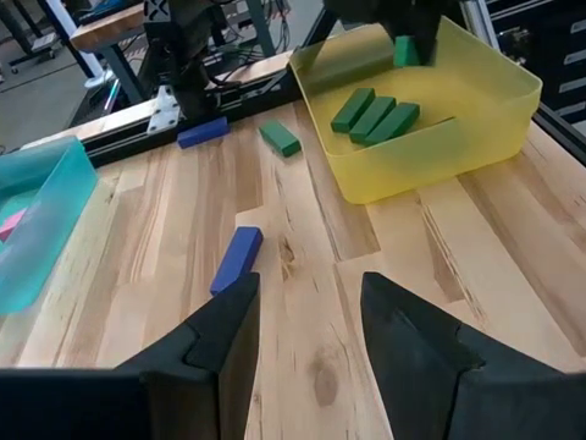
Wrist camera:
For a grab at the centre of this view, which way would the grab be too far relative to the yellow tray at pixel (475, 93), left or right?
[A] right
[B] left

B

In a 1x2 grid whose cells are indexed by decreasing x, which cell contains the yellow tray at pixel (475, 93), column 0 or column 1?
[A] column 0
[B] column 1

A

